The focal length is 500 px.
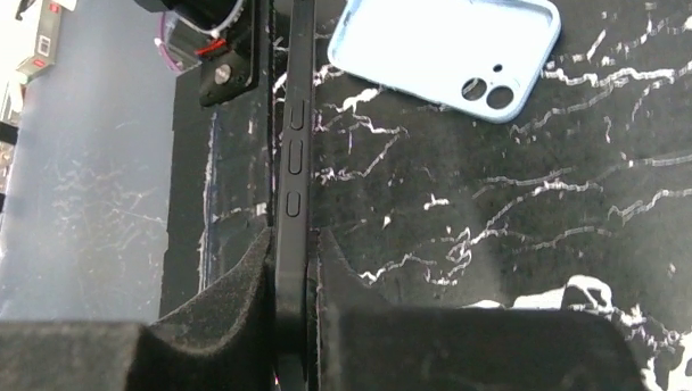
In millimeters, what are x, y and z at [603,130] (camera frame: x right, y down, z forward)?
(137, -35, 267)

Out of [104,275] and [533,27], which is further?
[104,275]

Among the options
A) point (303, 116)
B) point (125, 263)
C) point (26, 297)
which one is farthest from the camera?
point (26, 297)

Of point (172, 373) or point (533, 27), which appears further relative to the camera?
point (533, 27)

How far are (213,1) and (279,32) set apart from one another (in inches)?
2.59

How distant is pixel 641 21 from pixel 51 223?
615mm

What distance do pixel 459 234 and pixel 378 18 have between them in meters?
0.179

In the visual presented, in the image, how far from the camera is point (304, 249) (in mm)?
116

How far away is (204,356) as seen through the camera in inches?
1.75

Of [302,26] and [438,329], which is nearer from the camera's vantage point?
[438,329]

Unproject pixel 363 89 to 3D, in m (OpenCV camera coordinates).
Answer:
(0.012, -0.079, 0.365)

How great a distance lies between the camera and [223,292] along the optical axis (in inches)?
3.65

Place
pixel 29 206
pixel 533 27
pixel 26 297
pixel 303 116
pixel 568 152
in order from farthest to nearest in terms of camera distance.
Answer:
1. pixel 29 206
2. pixel 26 297
3. pixel 533 27
4. pixel 568 152
5. pixel 303 116

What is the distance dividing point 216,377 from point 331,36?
37.8 cm

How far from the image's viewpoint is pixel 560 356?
3.3cm

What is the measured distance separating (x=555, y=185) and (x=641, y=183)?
4.0cm

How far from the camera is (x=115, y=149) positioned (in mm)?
538

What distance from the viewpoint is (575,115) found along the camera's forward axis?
0.277 m

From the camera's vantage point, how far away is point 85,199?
0.546m

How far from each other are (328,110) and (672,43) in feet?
0.716

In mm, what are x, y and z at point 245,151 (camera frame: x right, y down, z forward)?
(-87, -38, 419)

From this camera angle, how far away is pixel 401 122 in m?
0.339

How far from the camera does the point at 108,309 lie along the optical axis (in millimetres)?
466
